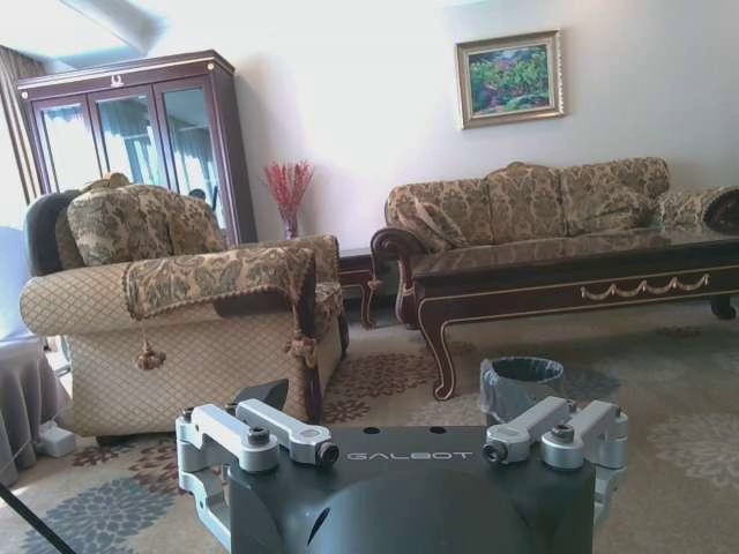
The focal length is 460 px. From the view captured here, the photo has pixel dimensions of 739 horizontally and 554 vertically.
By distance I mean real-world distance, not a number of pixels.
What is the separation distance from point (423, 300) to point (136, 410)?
1120 millimetres

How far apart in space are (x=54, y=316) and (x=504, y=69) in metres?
3.419

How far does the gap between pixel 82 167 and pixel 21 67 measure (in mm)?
968

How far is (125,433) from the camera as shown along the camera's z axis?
5.502 feet

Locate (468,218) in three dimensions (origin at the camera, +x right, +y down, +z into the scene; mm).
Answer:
(718, -480, 3386)

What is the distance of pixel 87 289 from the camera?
1.465 metres

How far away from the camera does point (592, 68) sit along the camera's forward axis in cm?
350.1

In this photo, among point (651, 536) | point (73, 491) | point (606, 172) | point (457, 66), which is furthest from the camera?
point (457, 66)

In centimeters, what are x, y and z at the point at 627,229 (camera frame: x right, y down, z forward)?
(175.2, -37.1, 310.0)

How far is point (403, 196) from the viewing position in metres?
3.436

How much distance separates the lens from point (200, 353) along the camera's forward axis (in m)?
1.601

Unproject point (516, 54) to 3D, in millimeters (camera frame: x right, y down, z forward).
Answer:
(1126, -1775, 3512)

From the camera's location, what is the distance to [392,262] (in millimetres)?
3542

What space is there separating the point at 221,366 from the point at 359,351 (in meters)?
1.106

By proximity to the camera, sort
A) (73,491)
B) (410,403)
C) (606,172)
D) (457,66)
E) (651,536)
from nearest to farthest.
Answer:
(651,536) < (73,491) < (410,403) < (606,172) < (457,66)

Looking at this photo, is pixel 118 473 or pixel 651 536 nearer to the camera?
pixel 651 536

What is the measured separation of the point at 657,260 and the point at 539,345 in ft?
2.647

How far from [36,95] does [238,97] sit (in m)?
1.470

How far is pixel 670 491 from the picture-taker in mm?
1086

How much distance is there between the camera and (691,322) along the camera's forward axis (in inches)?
93.54

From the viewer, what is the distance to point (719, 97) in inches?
136.23

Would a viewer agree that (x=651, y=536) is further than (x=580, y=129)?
No

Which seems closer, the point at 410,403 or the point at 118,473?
the point at 118,473
